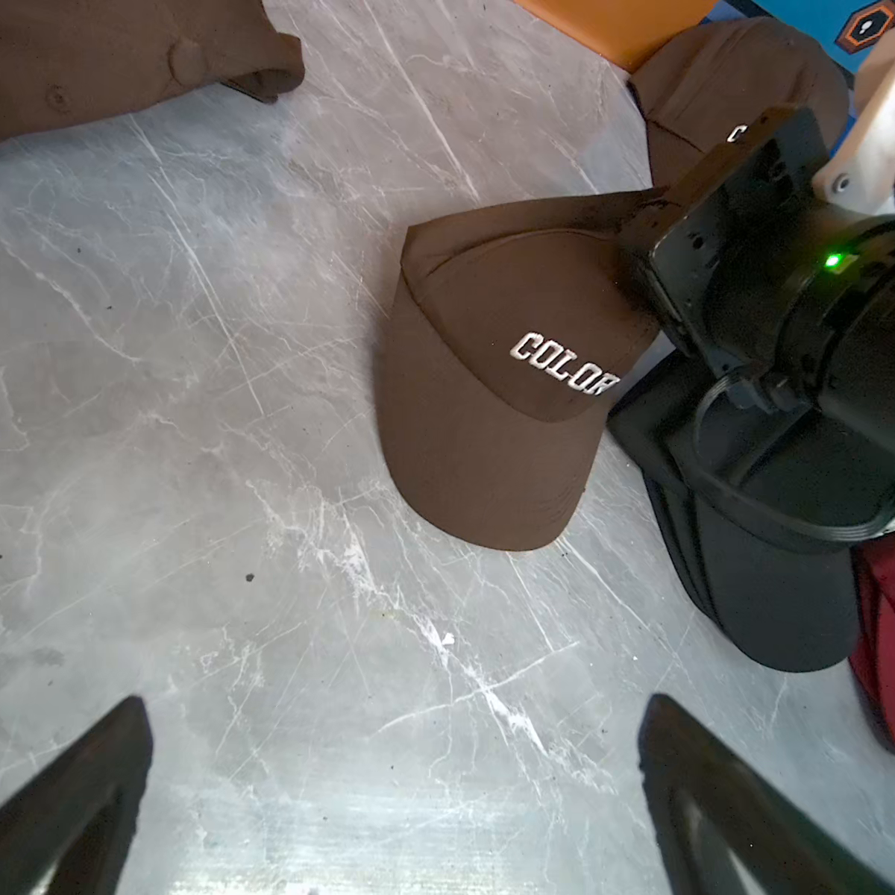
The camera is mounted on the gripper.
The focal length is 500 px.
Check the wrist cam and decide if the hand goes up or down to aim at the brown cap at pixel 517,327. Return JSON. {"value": "up"}
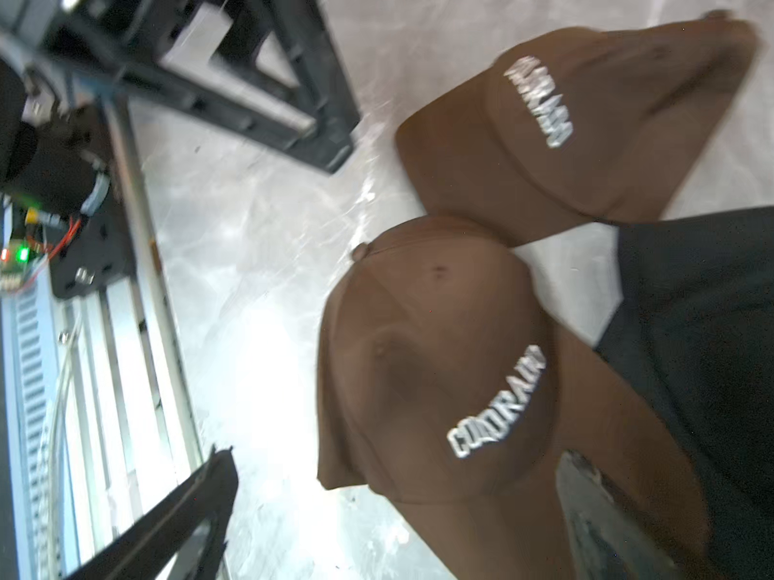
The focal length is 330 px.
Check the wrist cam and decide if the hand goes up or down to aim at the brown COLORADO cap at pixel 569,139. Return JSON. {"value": "up"}
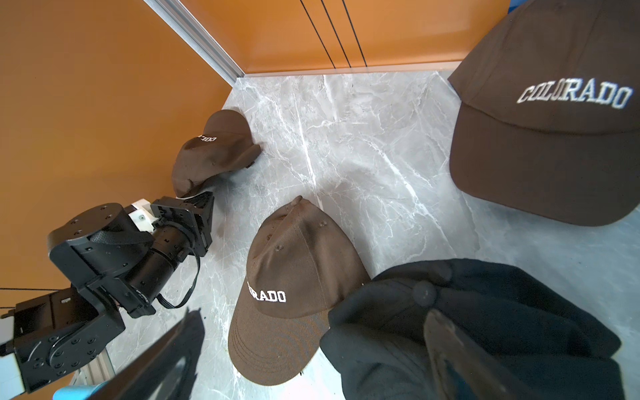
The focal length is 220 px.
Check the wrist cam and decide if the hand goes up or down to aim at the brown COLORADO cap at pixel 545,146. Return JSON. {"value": "up"}
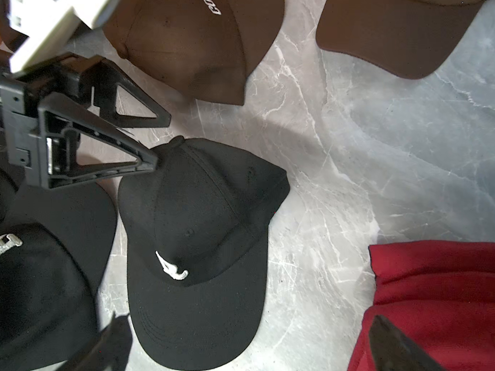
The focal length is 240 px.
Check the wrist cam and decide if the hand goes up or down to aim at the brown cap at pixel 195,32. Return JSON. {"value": "up"}
